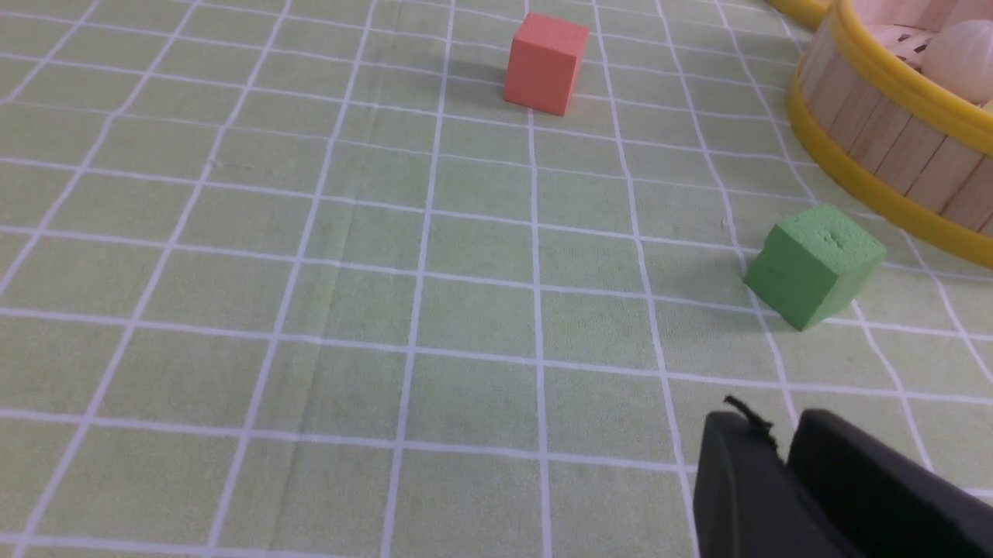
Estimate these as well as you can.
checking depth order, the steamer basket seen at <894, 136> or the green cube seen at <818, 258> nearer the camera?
The green cube.
